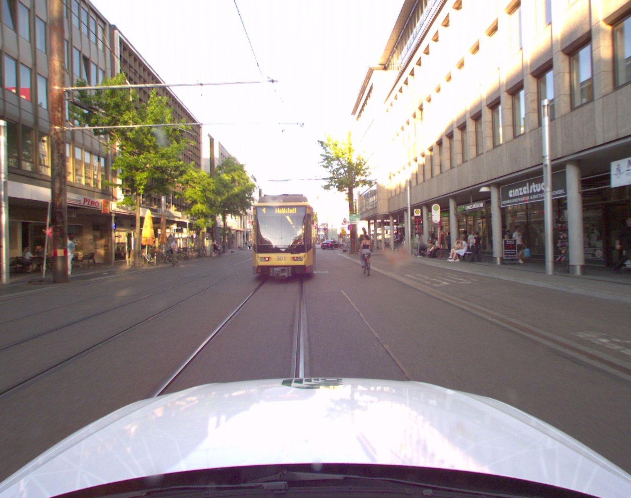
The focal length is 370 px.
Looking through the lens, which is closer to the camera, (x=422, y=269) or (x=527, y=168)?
(x=527, y=168)

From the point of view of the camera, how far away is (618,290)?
8829 millimetres

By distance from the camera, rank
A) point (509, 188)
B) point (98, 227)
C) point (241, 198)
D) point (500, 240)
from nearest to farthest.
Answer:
point (509, 188), point (500, 240), point (98, 227), point (241, 198)

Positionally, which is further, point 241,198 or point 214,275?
point 241,198

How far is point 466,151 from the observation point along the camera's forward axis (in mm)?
21024

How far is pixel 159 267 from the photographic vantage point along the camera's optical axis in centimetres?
2255

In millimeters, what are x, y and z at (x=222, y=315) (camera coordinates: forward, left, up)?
(7917, 1984, -1384)

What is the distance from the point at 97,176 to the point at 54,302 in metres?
18.4

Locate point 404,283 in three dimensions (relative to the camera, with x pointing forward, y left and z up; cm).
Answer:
(1327, -313, -119)

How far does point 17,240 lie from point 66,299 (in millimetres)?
11159

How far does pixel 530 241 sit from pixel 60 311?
22.3 metres

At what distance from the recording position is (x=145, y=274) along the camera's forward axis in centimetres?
1864

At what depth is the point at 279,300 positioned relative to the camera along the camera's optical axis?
31.5ft

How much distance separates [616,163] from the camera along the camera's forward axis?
1105cm

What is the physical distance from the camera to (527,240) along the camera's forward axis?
21.5m

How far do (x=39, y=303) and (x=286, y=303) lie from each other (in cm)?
656

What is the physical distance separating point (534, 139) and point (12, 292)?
1889 centimetres

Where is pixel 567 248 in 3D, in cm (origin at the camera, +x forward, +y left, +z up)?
(1347, -894, 4)

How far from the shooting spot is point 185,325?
7042 millimetres

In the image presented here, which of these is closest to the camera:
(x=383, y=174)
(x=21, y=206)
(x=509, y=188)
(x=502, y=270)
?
(x=502, y=270)

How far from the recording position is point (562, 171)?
521 inches

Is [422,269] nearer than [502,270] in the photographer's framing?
No

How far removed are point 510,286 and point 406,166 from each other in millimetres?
21598
